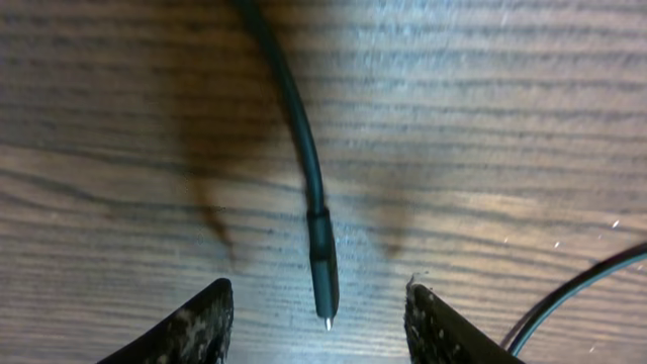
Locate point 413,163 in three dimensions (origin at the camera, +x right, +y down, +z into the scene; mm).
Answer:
(25, -5, 92)

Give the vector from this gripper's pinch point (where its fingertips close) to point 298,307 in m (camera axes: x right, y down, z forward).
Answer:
(-0.008, 0.009, 0.017)

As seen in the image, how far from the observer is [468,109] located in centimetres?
8.6

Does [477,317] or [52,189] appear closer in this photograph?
[52,189]

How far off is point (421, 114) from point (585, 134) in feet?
0.16

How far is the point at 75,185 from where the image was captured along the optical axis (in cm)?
8.7

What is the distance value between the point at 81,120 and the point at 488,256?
12.4 cm

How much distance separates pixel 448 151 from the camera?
0.09 metres

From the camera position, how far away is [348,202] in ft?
0.31

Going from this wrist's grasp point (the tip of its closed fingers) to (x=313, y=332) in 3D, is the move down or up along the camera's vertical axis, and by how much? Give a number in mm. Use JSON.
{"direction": "down", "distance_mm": 20}

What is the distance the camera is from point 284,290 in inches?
4.26

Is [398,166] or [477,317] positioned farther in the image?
[477,317]

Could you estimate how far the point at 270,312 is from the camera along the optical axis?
0.11 metres

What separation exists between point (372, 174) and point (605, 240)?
0.281 feet

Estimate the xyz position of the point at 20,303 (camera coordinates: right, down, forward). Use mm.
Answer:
(-95, 38, 102)

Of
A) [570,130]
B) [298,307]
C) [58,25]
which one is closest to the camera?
[58,25]

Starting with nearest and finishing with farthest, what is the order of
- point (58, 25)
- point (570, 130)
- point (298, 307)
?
point (58, 25)
point (570, 130)
point (298, 307)

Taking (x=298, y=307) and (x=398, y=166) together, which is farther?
(x=298, y=307)

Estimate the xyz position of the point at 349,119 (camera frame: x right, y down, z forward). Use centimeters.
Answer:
(0.6, -1.6, 8.5)

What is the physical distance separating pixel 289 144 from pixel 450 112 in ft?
0.14

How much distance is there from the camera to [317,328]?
0.383 ft

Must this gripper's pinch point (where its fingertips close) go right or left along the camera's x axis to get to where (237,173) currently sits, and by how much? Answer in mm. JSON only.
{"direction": "left", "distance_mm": 23}

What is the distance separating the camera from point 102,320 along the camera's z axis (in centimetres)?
10.8

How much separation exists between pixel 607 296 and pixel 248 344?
0.441ft

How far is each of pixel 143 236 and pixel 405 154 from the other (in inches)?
3.11

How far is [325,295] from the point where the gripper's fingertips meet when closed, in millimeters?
11

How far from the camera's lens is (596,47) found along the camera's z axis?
82 millimetres
